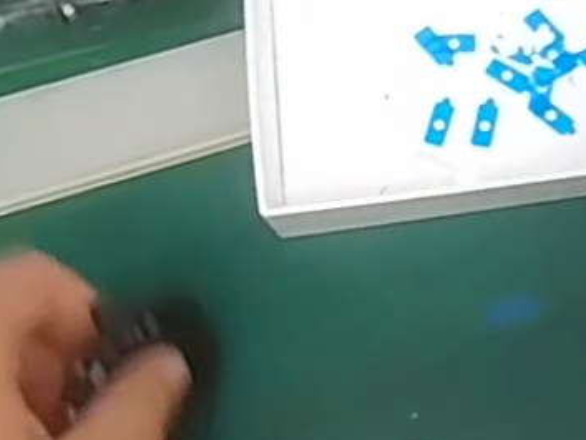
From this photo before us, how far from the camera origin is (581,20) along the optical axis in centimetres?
32.5

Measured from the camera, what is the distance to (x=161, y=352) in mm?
294

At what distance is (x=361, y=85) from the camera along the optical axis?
334 mm

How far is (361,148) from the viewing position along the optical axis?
32.7 cm

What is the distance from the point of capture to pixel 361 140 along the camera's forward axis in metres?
0.33

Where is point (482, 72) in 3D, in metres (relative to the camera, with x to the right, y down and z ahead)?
(0.062, -0.049, 0.329)

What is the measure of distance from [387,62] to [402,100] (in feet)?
0.05

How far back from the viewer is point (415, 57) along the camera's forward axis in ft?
1.10

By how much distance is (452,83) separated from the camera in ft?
1.08

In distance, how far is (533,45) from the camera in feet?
1.07

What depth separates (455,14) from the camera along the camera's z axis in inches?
13.20

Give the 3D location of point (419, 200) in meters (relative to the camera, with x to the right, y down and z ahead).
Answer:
(0.040, -0.006, 0.319)

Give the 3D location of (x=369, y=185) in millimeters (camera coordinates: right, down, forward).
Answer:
(24, -11, 322)
